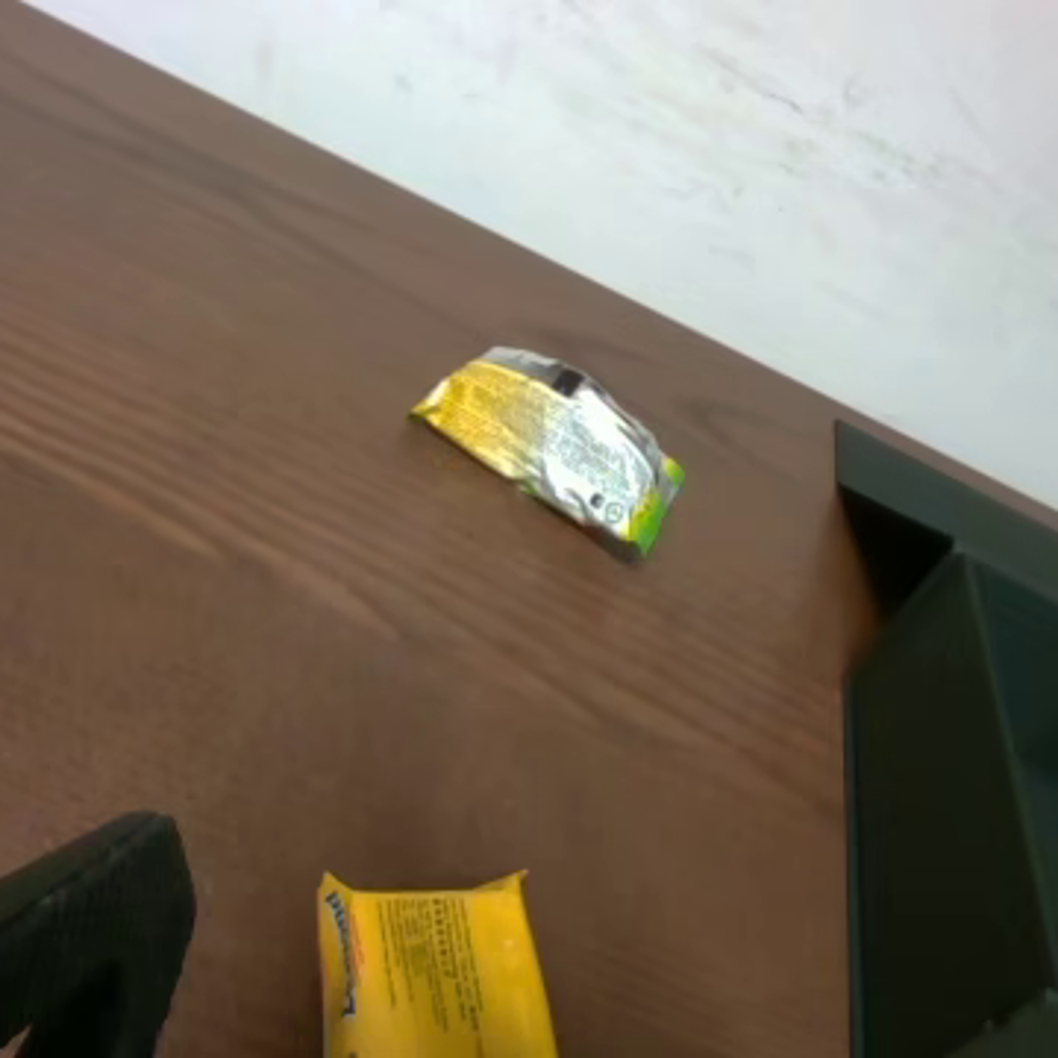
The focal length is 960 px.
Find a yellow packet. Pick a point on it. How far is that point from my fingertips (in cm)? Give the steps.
Where the fingertips would meet: at (612, 866), depth ≈ 9.5 cm
Yellow packet: at (427, 953), depth ≈ 21.7 cm
Ahead = object depth - fingertip depth = 21.7 - 9.5 = 12.2 cm
Right of the fingertips ≈ -4.3 cm
Down from the fingertips ≈ 6.3 cm
Total distance = √(ahead² + right² + down²) = √(12.2² + (-4.3)² + 6.3²) = 14.4 cm
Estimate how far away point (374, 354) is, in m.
0.443
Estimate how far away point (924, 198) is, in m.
0.573
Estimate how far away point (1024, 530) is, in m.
0.606
